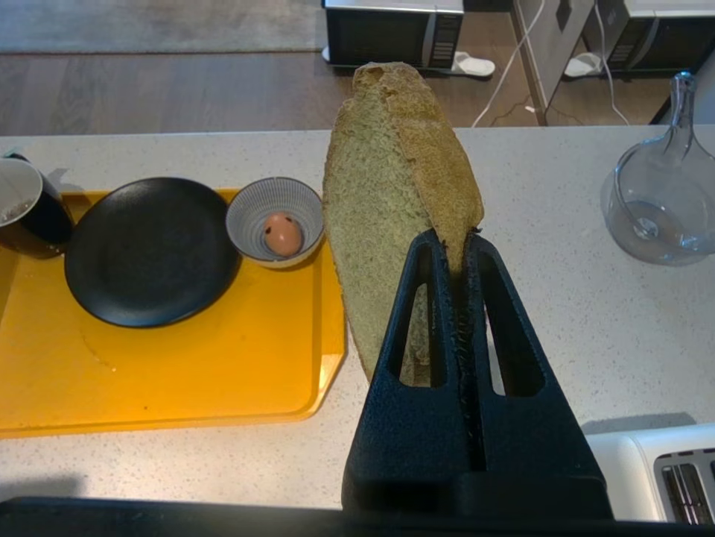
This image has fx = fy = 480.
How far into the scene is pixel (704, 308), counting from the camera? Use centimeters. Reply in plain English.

The z-distance from the camera to pixel (704, 308) is 59.1 centimeters.

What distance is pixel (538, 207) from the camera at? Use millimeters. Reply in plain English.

The distance from the camera to pixel (538, 207) is 658 millimeters.

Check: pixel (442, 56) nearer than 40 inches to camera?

no

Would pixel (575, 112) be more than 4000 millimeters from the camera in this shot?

no

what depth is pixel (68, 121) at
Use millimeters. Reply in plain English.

Pixel (68, 121) lies at roughly 1784 millimeters from the camera.

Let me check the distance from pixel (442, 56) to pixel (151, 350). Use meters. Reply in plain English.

The estimated distance from pixel (151, 350) to pixel (442, 56) is 1.708 meters.

